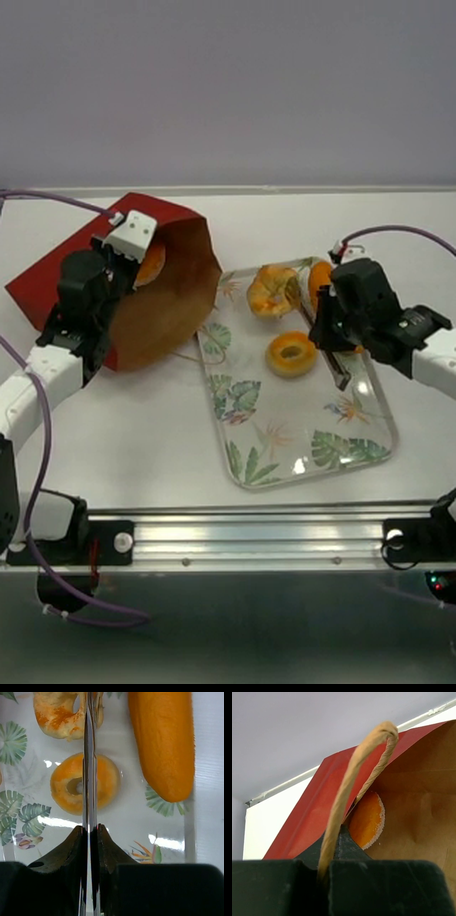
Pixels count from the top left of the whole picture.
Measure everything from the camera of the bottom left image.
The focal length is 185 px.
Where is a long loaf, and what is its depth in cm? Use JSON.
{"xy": [163, 738], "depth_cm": 19.9}
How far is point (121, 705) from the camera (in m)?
0.259
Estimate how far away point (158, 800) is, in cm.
26.2
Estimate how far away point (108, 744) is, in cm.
26.8
